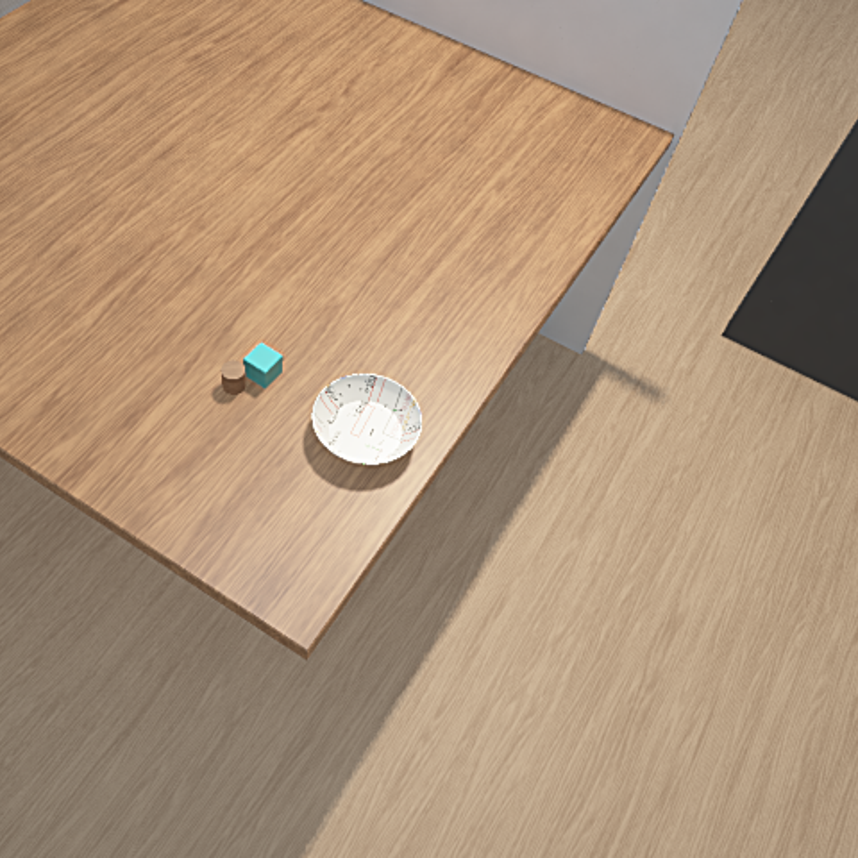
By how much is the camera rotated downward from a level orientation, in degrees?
approx. 54 degrees
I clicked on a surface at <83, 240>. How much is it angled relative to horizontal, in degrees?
approx. 0 degrees
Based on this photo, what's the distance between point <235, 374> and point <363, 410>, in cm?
approx. 17.6 cm
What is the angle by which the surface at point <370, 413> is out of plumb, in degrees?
approx. 90 degrees
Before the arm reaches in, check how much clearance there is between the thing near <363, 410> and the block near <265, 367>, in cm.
approx. 7.5 cm
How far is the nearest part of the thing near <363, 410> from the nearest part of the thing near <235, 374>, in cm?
approx. 10.3 cm
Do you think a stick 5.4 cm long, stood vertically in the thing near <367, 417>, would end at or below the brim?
no
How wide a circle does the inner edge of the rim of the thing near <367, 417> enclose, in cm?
approx. 13.9 cm
